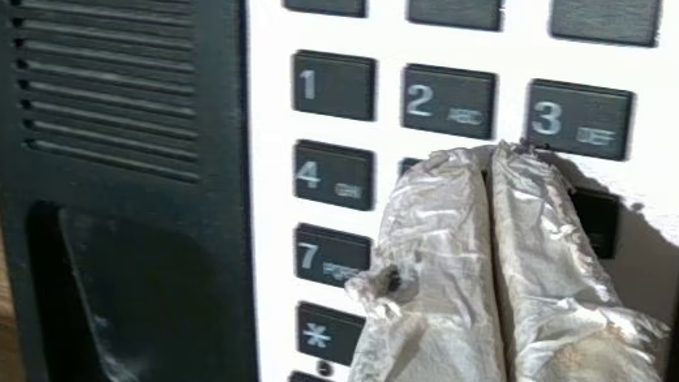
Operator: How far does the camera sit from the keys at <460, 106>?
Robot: 12.6 centimeters.
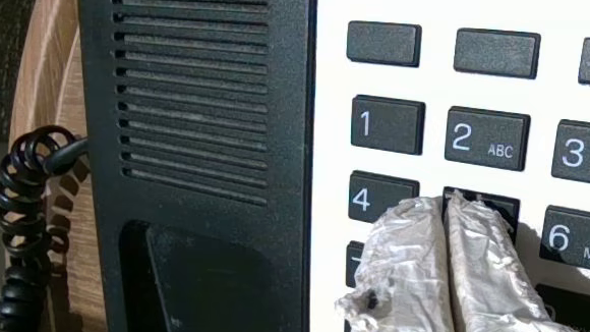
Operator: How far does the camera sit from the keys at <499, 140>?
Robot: 11.6 centimeters.
